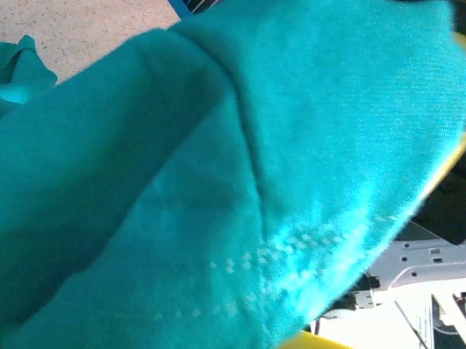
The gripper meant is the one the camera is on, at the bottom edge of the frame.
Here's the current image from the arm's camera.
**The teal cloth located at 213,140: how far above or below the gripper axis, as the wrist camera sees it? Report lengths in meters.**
Go 0.06 m up.

